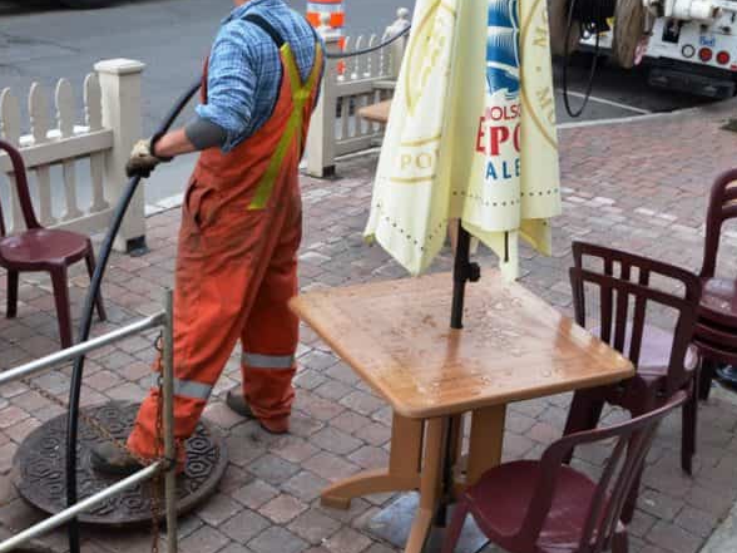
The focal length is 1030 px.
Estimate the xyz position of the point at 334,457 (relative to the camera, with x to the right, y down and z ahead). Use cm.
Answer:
(-14, 75, 433)

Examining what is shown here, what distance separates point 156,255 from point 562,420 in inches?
109

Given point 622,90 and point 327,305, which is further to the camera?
point 622,90

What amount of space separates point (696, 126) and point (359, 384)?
6895 millimetres

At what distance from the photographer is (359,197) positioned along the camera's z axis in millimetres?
7433

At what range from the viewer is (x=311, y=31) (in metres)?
3.91

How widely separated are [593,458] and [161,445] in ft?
6.08

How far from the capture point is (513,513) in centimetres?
322

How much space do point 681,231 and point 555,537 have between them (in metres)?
4.58

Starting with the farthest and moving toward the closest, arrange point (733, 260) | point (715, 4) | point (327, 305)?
1. point (715, 4)
2. point (733, 260)
3. point (327, 305)

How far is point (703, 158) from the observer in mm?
9251

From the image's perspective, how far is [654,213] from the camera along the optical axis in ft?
24.9

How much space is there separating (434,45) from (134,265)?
10.9 feet

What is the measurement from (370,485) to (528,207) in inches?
49.2

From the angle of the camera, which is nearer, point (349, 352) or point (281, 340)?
point (349, 352)

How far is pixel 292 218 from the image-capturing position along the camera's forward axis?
4122 mm

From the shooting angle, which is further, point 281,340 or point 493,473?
point 281,340

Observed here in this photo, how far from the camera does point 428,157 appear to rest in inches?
129

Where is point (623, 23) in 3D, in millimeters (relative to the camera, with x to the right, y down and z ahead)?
(1237, -1228, 4947)

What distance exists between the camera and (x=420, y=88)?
3274 millimetres

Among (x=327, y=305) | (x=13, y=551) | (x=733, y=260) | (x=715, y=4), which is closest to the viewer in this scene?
(x=13, y=551)

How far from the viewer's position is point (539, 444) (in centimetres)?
454

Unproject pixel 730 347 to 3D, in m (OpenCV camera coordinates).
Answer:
(1.58, 0.31, 4.54)
